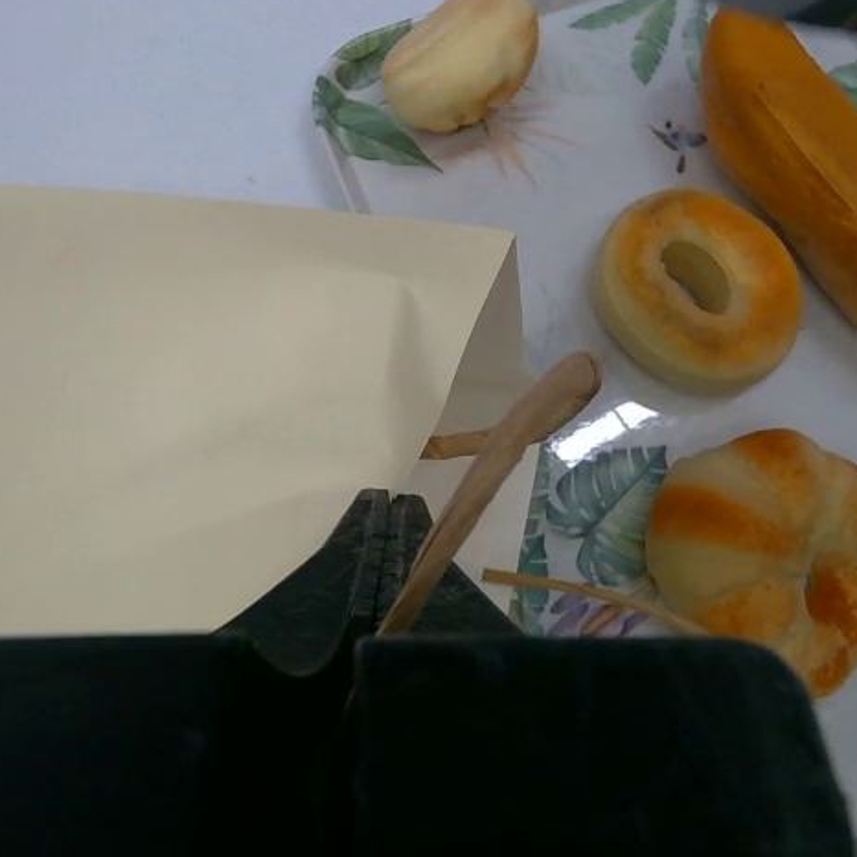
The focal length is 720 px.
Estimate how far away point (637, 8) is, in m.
0.390
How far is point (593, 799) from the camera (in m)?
0.030
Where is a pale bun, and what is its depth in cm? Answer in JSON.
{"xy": [460, 52], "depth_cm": 32.2}
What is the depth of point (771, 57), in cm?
31.6
